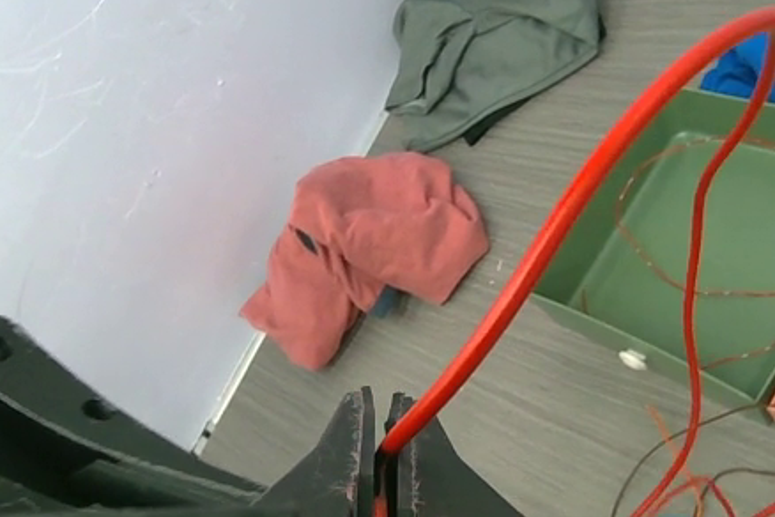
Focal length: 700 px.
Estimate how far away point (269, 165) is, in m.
0.791
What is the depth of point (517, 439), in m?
0.556
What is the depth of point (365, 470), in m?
0.100
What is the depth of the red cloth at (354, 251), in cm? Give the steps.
Physical span: about 13.3 cm
Edge pixels: (311, 171), (378, 296)
Span in pixels = sqrt((378 - 311)^2 + (296 - 171)^2) = 142 px
Distance from the camera = focal length * physical span / span in pixels = 700 * 13.3 / 142 = 65.6 cm
